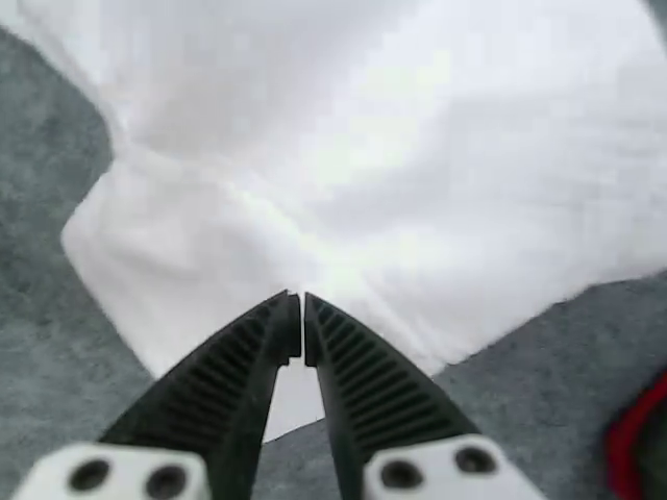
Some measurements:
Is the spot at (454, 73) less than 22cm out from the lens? yes
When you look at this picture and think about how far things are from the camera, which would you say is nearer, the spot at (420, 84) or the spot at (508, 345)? the spot at (420, 84)
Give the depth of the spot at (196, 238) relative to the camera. around 17.4cm
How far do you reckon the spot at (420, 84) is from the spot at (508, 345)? around 10.7cm
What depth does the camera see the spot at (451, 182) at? around 17.2cm
